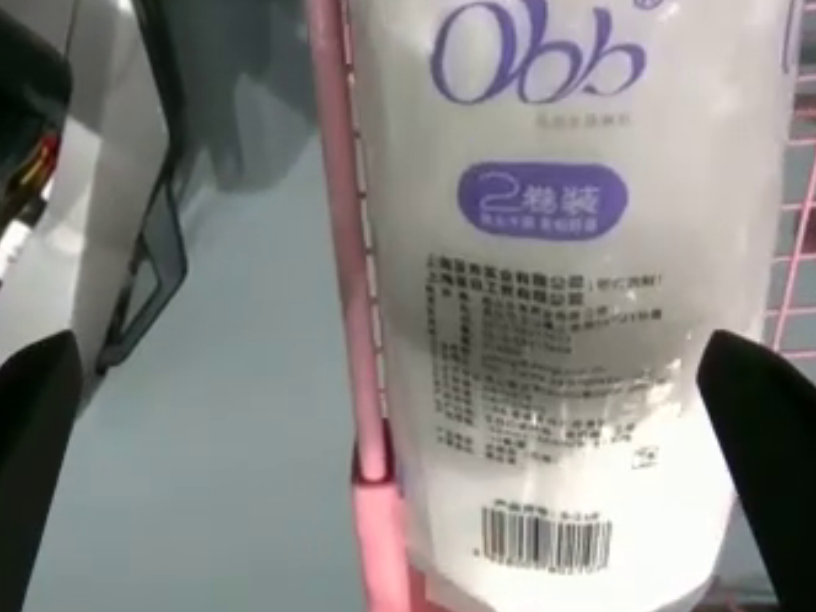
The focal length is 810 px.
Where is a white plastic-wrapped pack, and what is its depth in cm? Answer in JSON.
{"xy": [630, 274], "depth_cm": 12.4}
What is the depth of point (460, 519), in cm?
16.9
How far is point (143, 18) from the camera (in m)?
0.60
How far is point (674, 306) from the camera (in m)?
0.13
